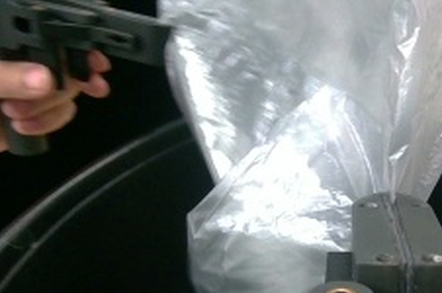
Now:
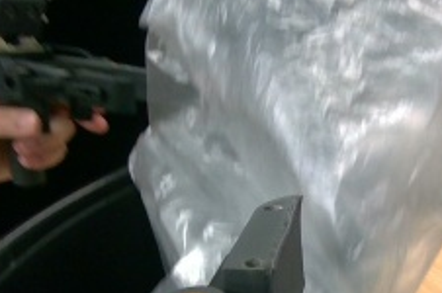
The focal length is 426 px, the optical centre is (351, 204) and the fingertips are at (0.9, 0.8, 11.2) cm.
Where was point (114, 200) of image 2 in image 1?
[141, 167]
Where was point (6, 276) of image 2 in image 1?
[30, 257]
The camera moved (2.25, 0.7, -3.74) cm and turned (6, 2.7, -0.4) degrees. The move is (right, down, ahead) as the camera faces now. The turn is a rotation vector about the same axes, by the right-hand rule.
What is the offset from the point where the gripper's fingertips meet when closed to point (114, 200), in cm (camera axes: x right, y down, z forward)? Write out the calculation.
Same point in image 1: (141, 167)
Lens distortion: small
Without the rotation = (141, 167) rotated by (-6, -2.7, 0.4) degrees = (116, 210)
Parallax in y = 210 − 200 = 10 px
Pixels from centre = 210 − 204 = 6 px
Depth = (focal length × move down − pixels from centre × move ahead) / parallax = (426 × 0.7 − 6 × (-3.74)) / 10 = (298.2 − (-22.44)) / 10 = 320.64 / 10 = 32.1 cm
Right of the camera ≈ -18.1 cm
Down from the camera ≈ -0.3 cm
Offset = (right, down, depth) − fingertips = (-18.1, -0.3, 32.1) − (0.9, 0.8, 11.2) = (-19.0, -1.1, 20.9) cm
Is that point where the fingertips would close? no
